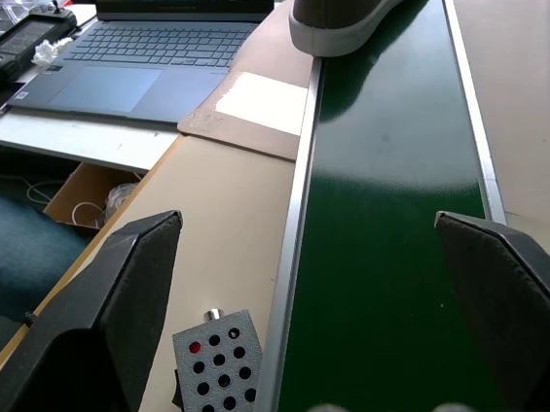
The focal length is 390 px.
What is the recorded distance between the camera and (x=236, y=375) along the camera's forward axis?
169 millimetres

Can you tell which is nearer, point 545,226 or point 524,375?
point 524,375

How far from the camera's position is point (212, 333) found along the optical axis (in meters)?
0.182

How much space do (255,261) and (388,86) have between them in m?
0.130

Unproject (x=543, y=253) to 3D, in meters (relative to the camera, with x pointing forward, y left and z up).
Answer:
(0.073, -0.052, -0.009)

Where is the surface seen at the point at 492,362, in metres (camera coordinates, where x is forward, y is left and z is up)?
(0.077, -0.044, -0.032)

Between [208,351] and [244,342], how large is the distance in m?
0.017

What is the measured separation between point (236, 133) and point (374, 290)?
19.8 cm

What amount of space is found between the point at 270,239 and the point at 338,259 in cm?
8.8

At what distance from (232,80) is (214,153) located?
94mm

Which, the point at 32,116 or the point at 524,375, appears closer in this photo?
the point at 524,375

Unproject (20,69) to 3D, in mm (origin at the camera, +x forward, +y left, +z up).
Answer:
(592, 396, 214)

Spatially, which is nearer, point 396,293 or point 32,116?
point 396,293

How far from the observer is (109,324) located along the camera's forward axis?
6.2 centimetres

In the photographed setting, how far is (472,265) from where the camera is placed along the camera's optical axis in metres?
0.086

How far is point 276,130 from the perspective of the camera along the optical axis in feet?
1.013

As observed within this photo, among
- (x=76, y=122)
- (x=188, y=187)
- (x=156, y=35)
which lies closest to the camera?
(x=188, y=187)

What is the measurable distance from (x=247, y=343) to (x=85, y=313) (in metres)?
0.127

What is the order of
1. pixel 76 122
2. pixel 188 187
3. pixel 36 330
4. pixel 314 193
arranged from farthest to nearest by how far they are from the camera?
pixel 76 122, pixel 188 187, pixel 314 193, pixel 36 330

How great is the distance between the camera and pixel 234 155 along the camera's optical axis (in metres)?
0.298

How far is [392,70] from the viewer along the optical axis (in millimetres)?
229

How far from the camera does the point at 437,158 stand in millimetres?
186

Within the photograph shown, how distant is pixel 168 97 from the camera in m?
0.482
